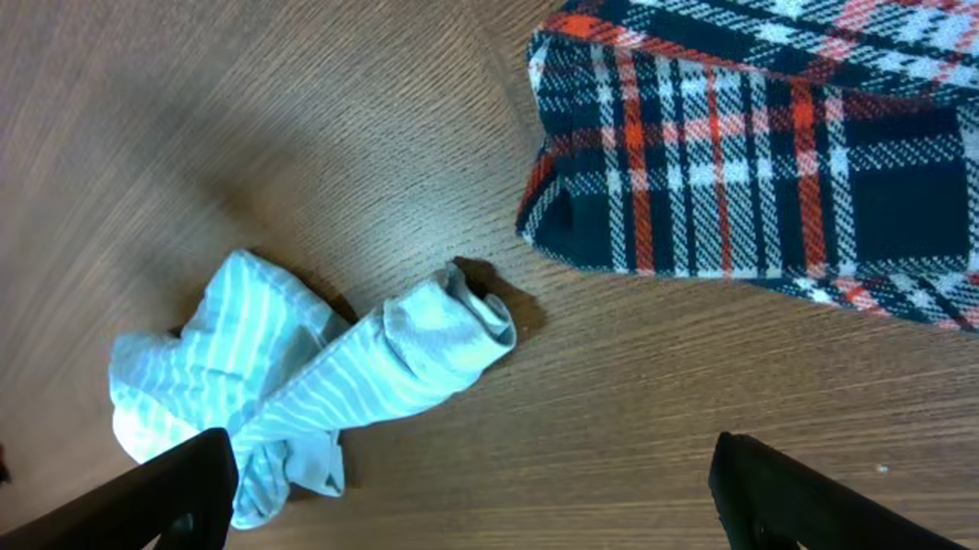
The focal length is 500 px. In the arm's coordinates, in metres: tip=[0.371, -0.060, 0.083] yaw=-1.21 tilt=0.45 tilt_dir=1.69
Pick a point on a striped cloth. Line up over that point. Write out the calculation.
Striped cloth: at (283, 376)
Where the gripper would land: (599, 296)
Gap right in the image ≈ -0.148 m
Gap up in the image ≈ -0.063 m
Image right, in the arm's axes = (cos(yaw), sin(yaw)) = (cos(-1.21), sin(-1.21)) = (0.353, -0.936)
Image up, in the arm's axes = (-sin(yaw), cos(yaw)) = (0.936, 0.353)
Move = gap right × image right + gap up × image up = -0.148 × (0.353, -0.936) + (-0.063) × (0.936, 0.353) = (-0.111, 0.116) m
Goal = tip + move = (0.371, -0.060) + (-0.111, 0.116) = (0.260, 0.056) m
Length of the move = √((-0.111)² + 0.116²) = 0.161 m
Already lined up (within 0.02 m)? 0.161 ≥ 0.02, so no
